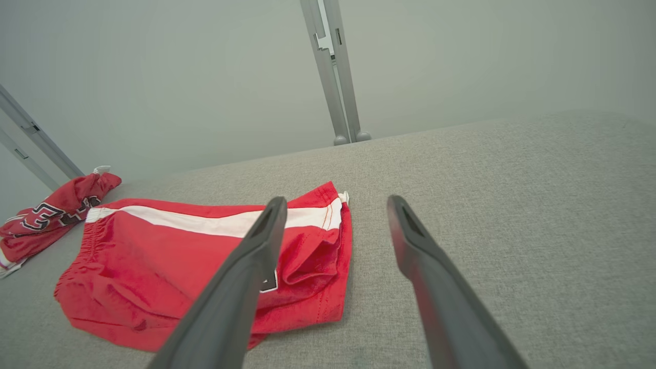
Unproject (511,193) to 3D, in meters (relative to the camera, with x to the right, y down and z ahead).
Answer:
(0.185, 0.010, 0.253)

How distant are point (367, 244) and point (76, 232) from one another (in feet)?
1.601

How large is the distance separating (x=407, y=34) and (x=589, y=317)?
1.910ft

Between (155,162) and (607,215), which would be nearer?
(607,215)

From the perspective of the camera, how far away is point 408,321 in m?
0.183

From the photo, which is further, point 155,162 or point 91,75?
point 155,162

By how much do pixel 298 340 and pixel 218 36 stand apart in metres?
0.668

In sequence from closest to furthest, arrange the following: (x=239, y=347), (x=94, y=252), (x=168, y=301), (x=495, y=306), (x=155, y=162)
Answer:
(x=239, y=347) → (x=495, y=306) → (x=168, y=301) → (x=94, y=252) → (x=155, y=162)

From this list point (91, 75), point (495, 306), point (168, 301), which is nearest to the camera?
point (495, 306)

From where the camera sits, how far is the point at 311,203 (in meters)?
0.283

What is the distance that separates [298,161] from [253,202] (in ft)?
0.369

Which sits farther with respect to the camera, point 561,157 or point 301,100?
point 301,100

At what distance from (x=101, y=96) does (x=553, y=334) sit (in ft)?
3.432

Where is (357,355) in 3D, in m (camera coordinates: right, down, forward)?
(0.021, 0.119, 0.174)

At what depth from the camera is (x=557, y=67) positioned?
0.558 m

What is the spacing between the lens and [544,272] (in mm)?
186

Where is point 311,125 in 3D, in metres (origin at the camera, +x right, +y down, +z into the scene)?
(-0.047, -0.167, 0.718)

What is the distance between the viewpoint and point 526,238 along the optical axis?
211mm

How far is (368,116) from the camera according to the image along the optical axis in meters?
0.688

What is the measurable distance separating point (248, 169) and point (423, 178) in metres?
0.285

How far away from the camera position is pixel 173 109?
2.377 ft

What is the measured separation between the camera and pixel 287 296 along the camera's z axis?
0.617ft

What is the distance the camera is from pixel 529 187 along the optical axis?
25.4cm
